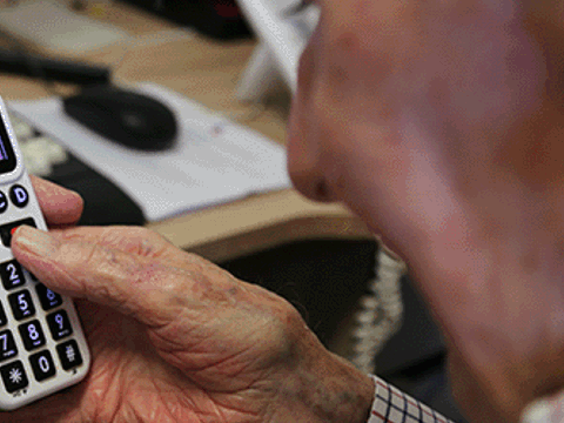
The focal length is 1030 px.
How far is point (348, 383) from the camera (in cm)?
52.6
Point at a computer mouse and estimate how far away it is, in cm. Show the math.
Position in the image: (123, 116)
Edge pixels: (64, 99), (176, 133)
Apparent span = √((176 − 64)² + (133 − 99)²) = 117 px
True span ≈ 7.6 cm
Depth = focal length × true span / apparent span = 1030 × 7.6 / 117 = 66.9 cm
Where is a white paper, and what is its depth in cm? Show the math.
Position in the image: (176, 168)
Edge pixels: (12, 107), (287, 178)
Apparent span = √((287 − 12)² + (178 − 107)²) = 284 px
True span ≈ 17.9 cm
Depth = focal length × true span / apparent span = 1030 × 17.9 / 284 = 64.9 cm
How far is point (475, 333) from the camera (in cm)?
35.6
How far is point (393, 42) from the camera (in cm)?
34.4
